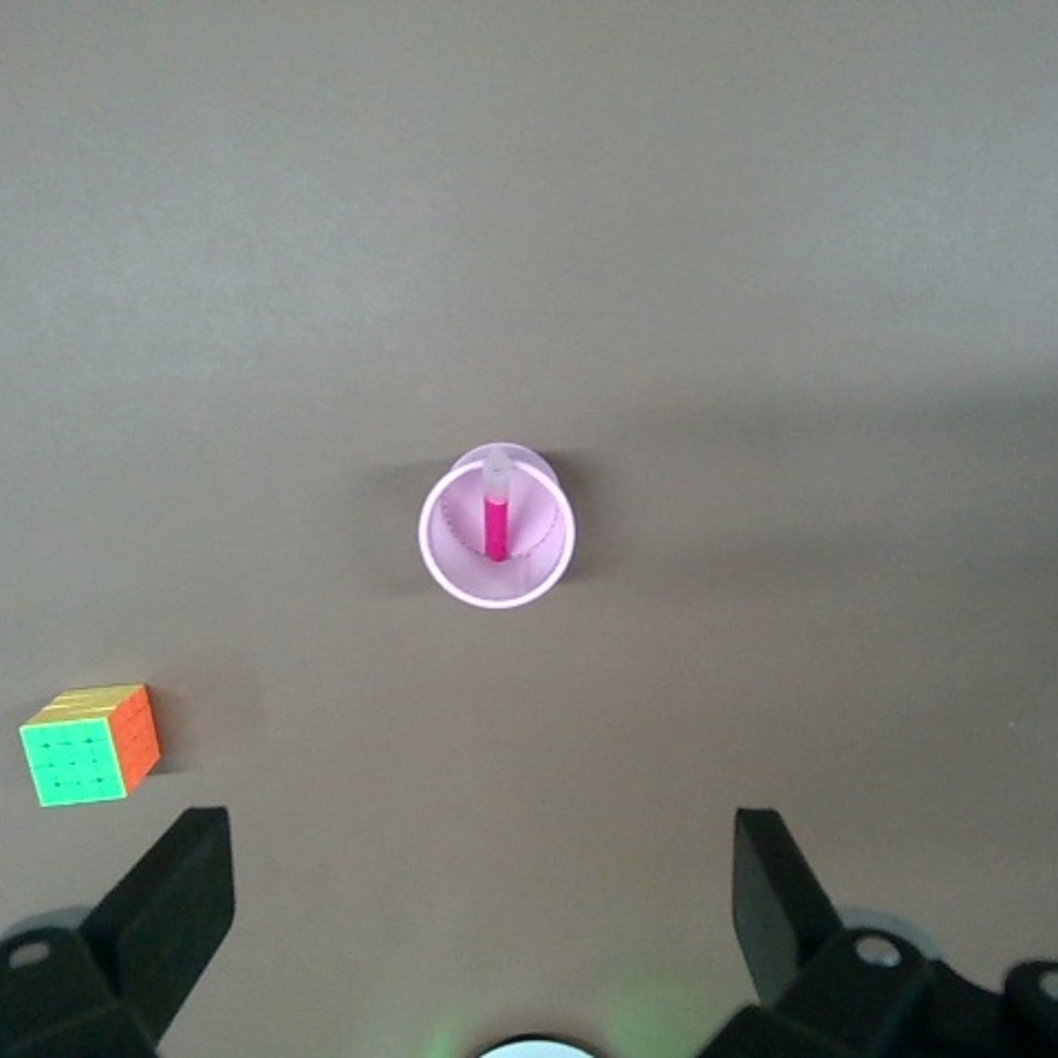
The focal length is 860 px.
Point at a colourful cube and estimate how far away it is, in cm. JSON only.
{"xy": [93, 743], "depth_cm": 56.7}
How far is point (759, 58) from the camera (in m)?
0.530
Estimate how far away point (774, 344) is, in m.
0.572
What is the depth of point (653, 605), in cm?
61.3
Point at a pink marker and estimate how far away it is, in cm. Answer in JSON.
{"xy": [499, 468], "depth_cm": 48.3}
